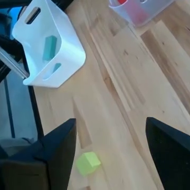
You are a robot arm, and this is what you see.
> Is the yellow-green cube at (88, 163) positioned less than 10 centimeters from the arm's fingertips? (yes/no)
no
